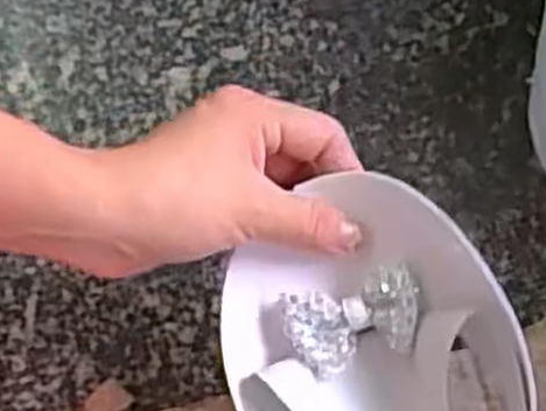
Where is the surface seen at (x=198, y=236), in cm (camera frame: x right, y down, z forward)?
(-2.6, 1.1, 33.6)

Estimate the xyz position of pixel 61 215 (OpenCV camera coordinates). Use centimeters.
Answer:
(-7.1, 0.4, 32.1)

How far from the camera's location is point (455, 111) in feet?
1.476

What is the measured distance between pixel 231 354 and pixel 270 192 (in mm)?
69

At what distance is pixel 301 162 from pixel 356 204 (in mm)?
30

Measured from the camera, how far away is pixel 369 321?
0.362 m

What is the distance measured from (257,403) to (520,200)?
0.163 metres

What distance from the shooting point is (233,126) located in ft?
1.133

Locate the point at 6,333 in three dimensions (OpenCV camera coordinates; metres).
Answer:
(-0.124, 0.060, 0.438)

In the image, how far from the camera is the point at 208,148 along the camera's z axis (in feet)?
1.110

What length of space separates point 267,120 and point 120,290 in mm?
132

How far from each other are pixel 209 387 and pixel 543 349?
6.00 inches

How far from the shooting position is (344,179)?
0.366 meters

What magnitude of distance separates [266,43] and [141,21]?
0.064 metres

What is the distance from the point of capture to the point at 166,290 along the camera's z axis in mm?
438

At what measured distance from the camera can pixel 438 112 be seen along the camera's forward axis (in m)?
0.450

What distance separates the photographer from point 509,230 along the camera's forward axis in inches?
17.01

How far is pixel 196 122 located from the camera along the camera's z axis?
0.345 metres
